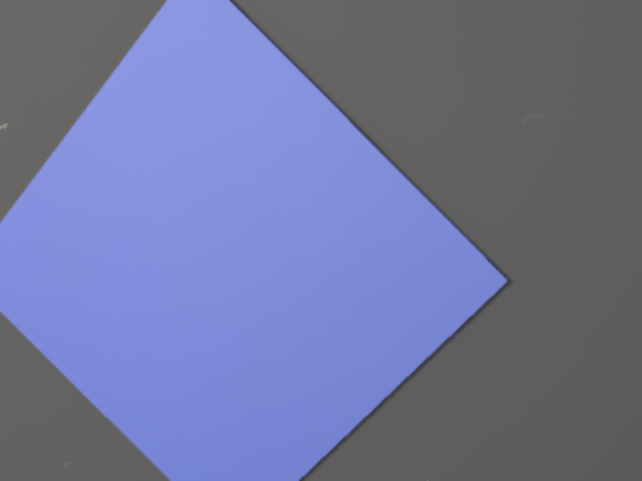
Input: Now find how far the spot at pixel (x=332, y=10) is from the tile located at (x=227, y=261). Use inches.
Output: 3
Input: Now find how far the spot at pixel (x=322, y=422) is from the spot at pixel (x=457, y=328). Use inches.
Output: 2
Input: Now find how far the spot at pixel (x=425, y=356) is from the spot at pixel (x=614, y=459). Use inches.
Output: 2
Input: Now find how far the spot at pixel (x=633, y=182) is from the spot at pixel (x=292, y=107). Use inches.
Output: 3
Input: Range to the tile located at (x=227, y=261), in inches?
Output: 8
